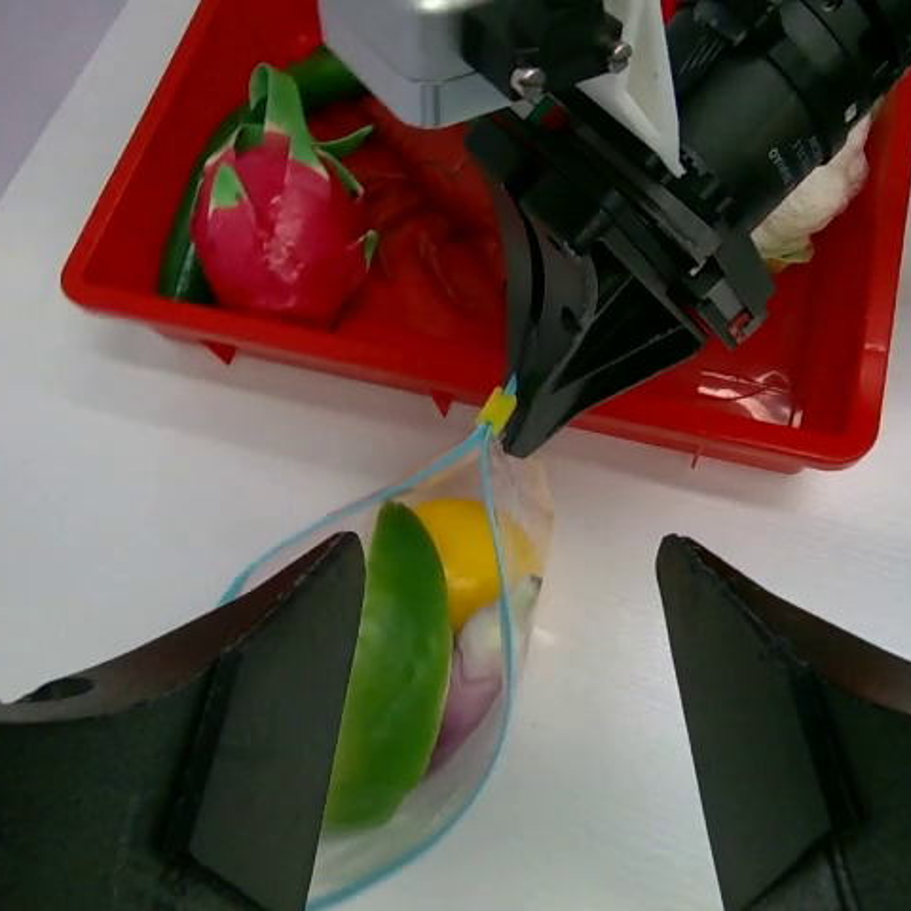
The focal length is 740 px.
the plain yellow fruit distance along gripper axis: 10.9 centimetres
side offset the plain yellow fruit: Left by 2.9 centimetres
